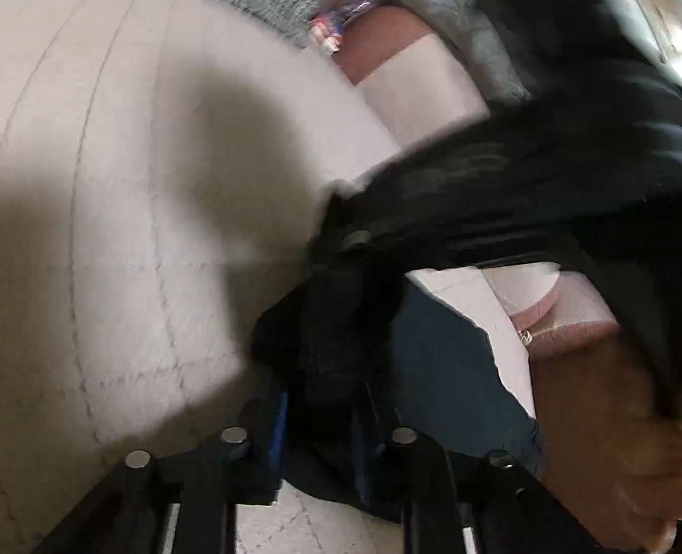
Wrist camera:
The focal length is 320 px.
Q1. please estimate depth for the point at (414, 41)
A1. 42.7 centimetres

Q2. From where this photo was taken, how far away is the point at (97, 183)?
A2. 8.8 centimetres

Q3. Could you tell me how far apart the point at (333, 488) and the point at (209, 220) really are?
A3. 12.4 centimetres

